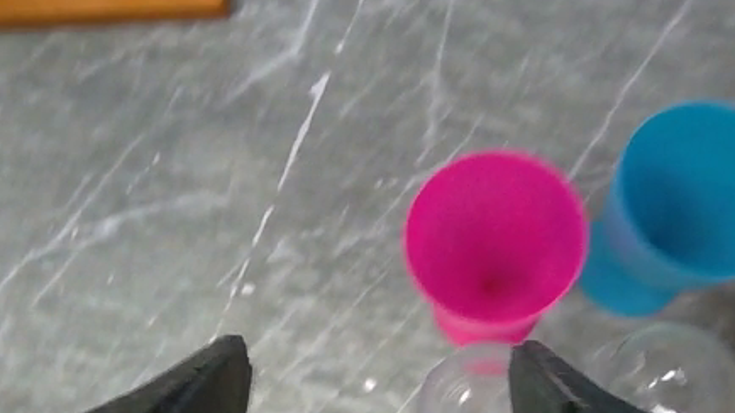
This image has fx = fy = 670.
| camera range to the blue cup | 35.5 cm |
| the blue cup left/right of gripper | right |
